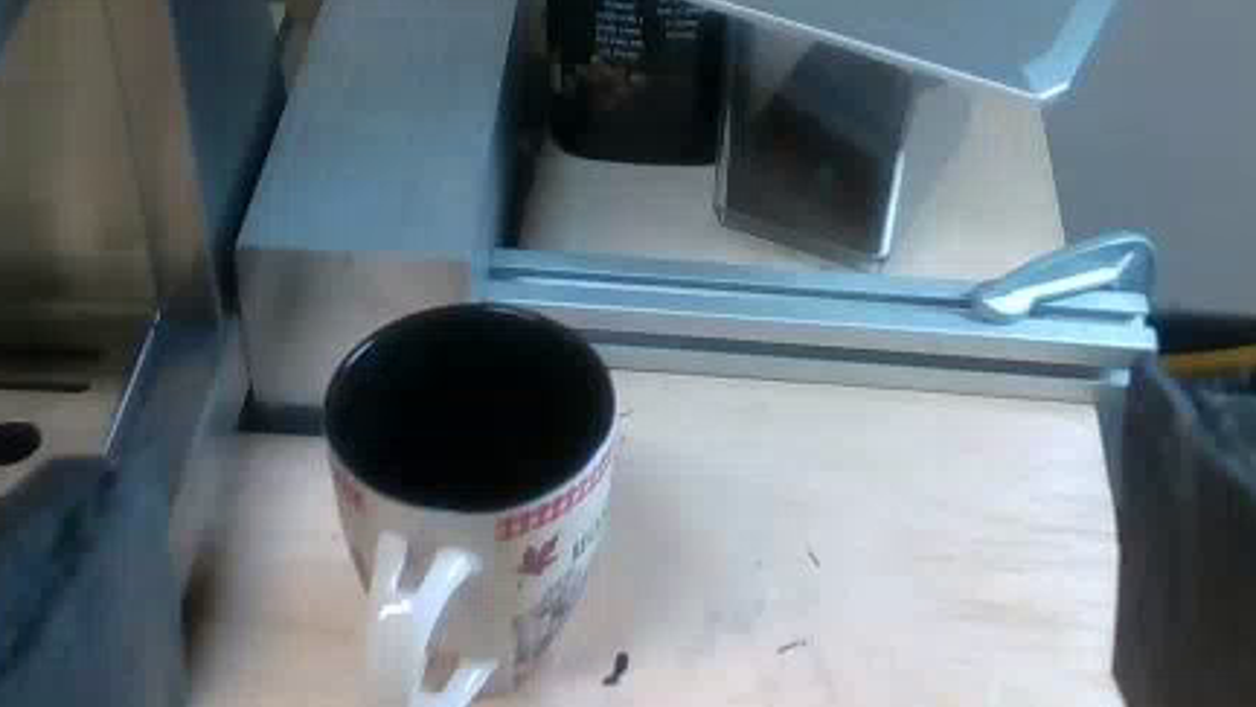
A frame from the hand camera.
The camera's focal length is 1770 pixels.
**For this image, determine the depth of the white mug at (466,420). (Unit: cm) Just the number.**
54.5

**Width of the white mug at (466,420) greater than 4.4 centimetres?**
yes

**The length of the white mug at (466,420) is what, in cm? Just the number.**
11.3

